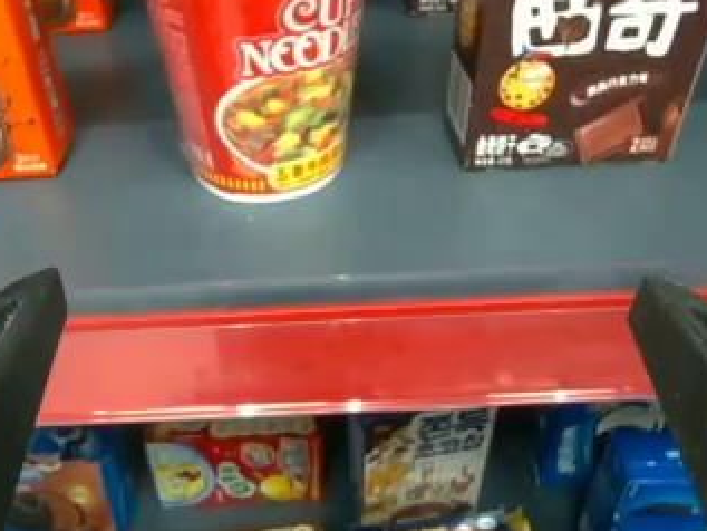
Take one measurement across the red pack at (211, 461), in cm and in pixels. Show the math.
Actual size ~ 15.7 cm
Endpoints: (150, 464), (322, 458)
Size in the image = sqrt((322 - 150)**2 + (464 - 458)**2) = 172 px
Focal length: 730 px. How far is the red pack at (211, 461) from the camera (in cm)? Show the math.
Depth = focal length * actual size / size in the image = 730 * 15.7 / 172 = 66.6 cm
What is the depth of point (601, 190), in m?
0.300
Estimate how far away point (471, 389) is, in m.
0.269
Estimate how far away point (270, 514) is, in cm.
68.8
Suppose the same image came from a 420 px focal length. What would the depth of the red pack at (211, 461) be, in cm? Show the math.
Depth = focal length * actual size / size in the image = 420 * 15.7 / 172 = 38.3 cm
